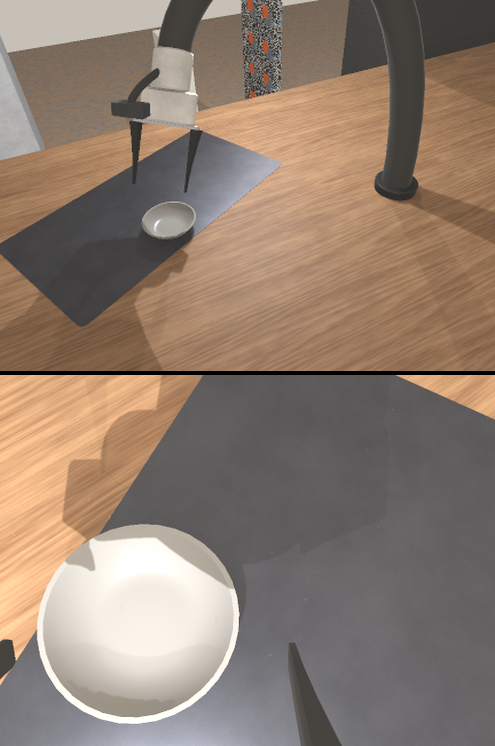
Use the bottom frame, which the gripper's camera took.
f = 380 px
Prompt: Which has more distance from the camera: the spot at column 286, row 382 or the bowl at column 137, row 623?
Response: spot at column 286, row 382

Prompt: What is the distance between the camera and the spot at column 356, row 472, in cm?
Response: 26.3

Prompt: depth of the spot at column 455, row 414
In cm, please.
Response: 28.1

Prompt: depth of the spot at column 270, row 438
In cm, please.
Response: 26.6

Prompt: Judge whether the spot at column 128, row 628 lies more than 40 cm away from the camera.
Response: Nope.

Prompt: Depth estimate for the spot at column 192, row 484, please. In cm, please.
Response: 25.3

